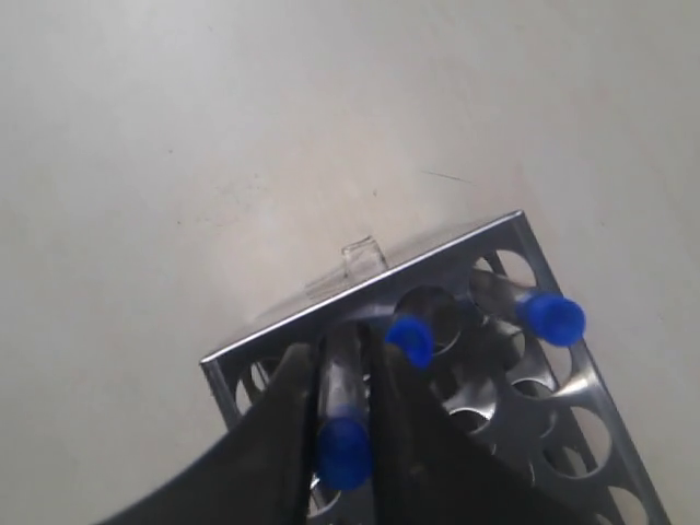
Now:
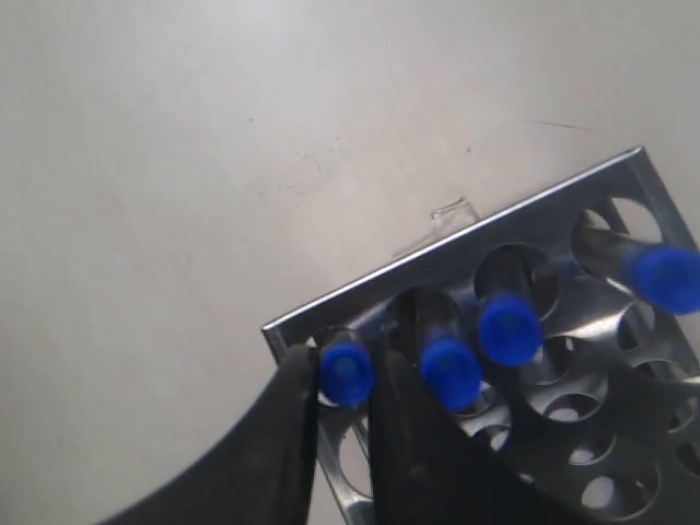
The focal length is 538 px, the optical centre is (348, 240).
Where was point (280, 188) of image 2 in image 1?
[198, 220]
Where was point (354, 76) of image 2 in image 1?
[274, 119]
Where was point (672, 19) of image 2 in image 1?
[538, 98]
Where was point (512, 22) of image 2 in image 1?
[413, 87]
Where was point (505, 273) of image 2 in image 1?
[419, 310]
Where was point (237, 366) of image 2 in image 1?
[147, 395]
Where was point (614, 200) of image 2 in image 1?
[498, 250]
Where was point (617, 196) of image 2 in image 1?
[503, 249]
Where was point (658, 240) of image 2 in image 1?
[533, 284]
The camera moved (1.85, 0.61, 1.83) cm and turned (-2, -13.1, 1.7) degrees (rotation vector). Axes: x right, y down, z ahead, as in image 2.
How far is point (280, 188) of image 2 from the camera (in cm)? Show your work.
In image 1: (198, 220)
Lens distortion: small
With the camera's turn undone = (198, 220) rotated by (2, 13.1, -1.7) degrees = (324, 205)
Disparity in x = 324 - 280 = 44 px
Pixels from centre = 324 - 348 = -24 px
Depth = (focal length · move right - pixels from centre · move ahead) / disparity = (538 · 1.85 - (-24) · 1.83) / 44 = (995.3 - (-43.92)) / 44 = 1039.22 / 44 = 23.6 cm
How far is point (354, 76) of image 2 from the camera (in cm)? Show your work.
In image 1: (274, 119)
Lens distortion: small
With the camera's turn undone = (274, 119) rotated by (2, 13.1, -1.7) degrees = (394, 100)
Disparity in x = 394 - 354 = 40 px
Pixels from centre = 394 - 348 = 46 px
Depth = (focal length · move right - pixels from centre · move ahead) / disparity = (538 · 1.85 - 46 · 1.83) / 40 = (995.3 - 84.18) / 40 = 911.12 / 40 = 22.8 cm
